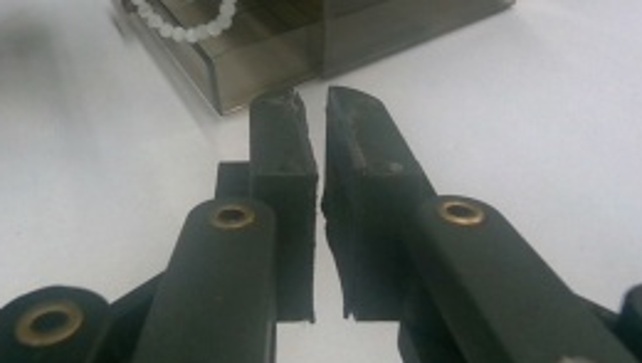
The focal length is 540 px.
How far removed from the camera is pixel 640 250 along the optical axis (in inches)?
7.88

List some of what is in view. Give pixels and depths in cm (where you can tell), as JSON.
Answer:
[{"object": "tabletop", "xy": [616, 65], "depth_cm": 27.6}, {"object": "open bottom drawer", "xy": [270, 28]}]

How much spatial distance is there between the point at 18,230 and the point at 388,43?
0.624 feet

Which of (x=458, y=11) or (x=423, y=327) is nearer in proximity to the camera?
(x=423, y=327)

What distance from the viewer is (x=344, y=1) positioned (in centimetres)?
23.9

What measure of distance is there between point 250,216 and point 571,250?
0.162 m

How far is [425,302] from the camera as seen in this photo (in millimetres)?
73

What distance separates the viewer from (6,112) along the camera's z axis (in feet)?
0.815

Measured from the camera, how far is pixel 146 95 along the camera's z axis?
25.8 cm

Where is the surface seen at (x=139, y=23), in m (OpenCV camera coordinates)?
(-0.108, -0.094, 0.304)

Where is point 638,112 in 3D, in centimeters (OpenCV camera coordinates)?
(14.2, -3.2, 25.2)

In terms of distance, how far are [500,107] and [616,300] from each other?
100 mm

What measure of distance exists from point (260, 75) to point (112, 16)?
129 mm

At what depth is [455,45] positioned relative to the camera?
11.34 inches

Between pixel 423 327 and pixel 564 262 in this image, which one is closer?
pixel 423 327

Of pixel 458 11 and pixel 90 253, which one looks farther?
pixel 458 11

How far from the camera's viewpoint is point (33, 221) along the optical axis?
204mm

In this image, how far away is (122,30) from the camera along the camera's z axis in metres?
0.299
